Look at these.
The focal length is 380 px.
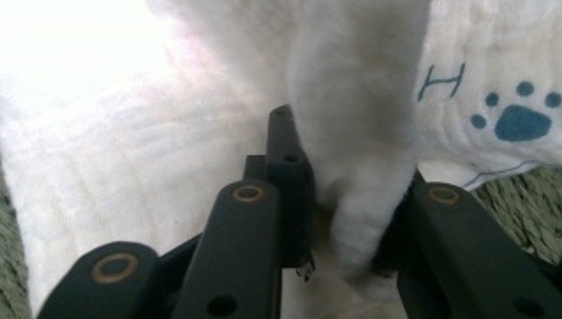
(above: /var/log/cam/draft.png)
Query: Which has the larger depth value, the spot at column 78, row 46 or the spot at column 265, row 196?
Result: spot at column 78, row 46
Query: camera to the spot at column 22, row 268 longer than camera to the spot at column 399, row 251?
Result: yes
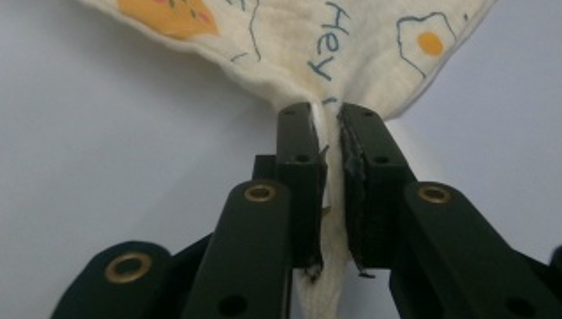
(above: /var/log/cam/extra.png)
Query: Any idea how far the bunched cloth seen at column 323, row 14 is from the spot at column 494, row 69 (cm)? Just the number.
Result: 7.4
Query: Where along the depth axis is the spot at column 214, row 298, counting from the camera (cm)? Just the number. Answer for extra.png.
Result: 5.2
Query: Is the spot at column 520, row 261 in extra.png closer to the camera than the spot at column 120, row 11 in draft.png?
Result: yes
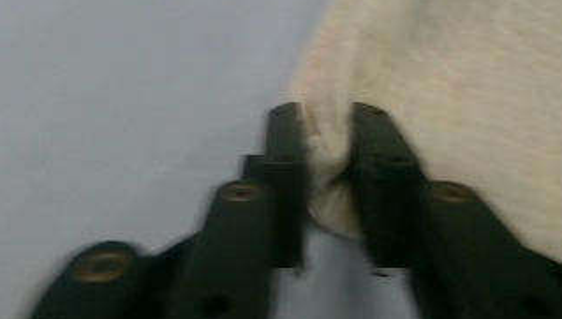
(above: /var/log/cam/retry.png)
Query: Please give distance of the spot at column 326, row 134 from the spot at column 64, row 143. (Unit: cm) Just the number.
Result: 7.4
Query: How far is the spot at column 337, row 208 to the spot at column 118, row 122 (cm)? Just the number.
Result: 6.8
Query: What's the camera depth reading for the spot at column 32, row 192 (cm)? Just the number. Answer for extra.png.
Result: 10.9
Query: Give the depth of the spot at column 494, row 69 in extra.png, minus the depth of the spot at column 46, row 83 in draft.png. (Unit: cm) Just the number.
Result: 2.1
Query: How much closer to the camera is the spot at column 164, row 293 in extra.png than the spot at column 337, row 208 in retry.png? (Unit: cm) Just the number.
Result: 4.1
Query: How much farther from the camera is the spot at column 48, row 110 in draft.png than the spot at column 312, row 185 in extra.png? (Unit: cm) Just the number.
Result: 4.5
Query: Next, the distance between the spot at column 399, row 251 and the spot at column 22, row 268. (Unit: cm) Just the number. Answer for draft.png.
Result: 12.5
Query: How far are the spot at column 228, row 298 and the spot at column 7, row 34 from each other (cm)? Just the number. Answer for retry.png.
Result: 11.6
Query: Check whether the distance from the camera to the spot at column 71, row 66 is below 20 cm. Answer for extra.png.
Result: yes
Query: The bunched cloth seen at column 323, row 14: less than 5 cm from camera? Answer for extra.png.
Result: no
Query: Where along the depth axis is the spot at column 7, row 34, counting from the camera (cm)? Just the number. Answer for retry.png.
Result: 11.9
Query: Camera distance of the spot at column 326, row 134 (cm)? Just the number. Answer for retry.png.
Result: 10.0
